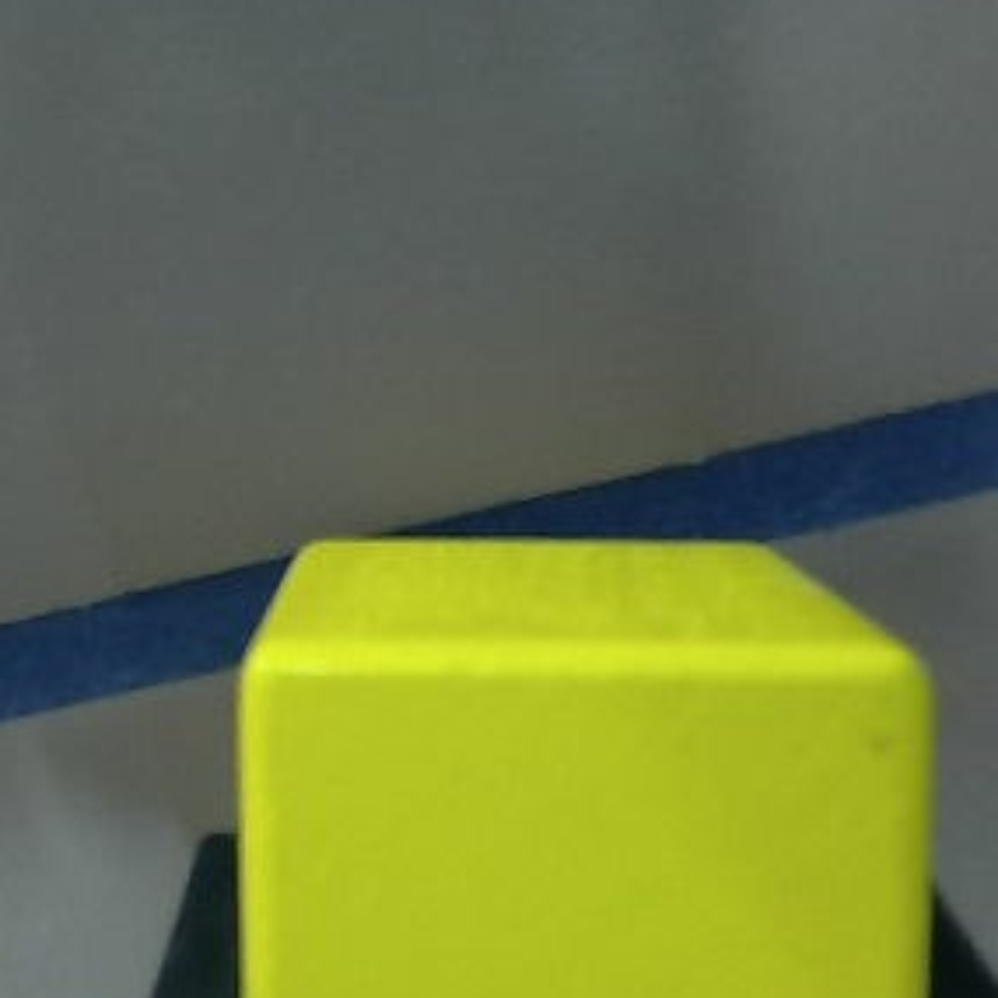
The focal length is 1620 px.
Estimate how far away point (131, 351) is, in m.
0.167
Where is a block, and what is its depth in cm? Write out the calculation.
Position in the image: (586, 803)
Endpoints: (243, 889), (929, 889)
Apparent size = 929 − 243 = 686 px
Physical size ≈ 4.8 cm
Distance from the camera = focal length × physical size ÷ apparent size = 1620 × 4.8 ÷ 686 = 11.3 cm
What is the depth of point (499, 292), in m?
0.167
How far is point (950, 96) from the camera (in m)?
0.167
